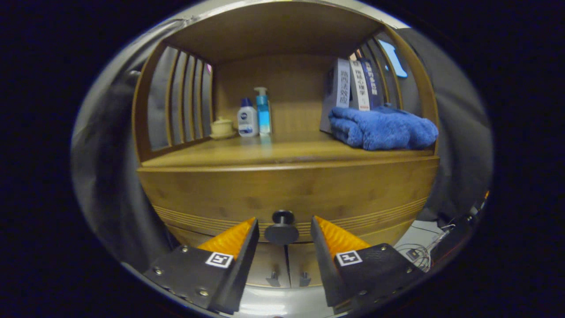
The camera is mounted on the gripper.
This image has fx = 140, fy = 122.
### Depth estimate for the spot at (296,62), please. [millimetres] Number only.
399

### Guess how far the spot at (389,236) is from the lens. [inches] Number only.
7.4

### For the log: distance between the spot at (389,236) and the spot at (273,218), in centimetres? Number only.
22.9

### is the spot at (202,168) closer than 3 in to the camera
No

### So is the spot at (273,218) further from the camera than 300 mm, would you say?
No

